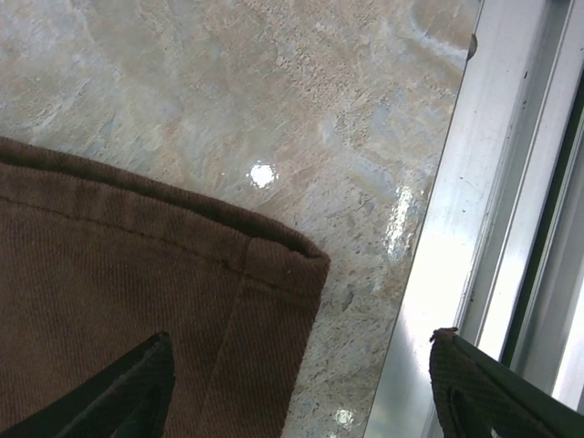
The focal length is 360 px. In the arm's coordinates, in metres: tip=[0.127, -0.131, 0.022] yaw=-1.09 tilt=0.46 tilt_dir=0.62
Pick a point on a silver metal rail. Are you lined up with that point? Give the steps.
Silver metal rail: at (493, 228)
Spot straight below the gripper: (305, 335)
Error right in the picture ≈ 0.065 m
Error up in the picture ≈ 0.032 m
Picture right, in the arm's axes = (cos(yaw), sin(yaw)) = (cos(-1.09), sin(-1.09)) = (0.462, -0.887)
Picture up, in the arm's axes = (-sin(yaw), cos(yaw)) = (0.887, 0.462)
Move = error right × picture right + error up × picture up = 0.065 × (0.462, -0.887) + 0.032 × (0.887, 0.462) = (0.058, -0.043) m
Target = tip + move = (0.127, -0.131) + (0.058, -0.043) = (0.185, -0.174) m
Length of the move = √(0.058² + (-0.043)²) = 0.072 m
Lined up (within 0.02 m)? 0.072 ≥ 0.02, so no
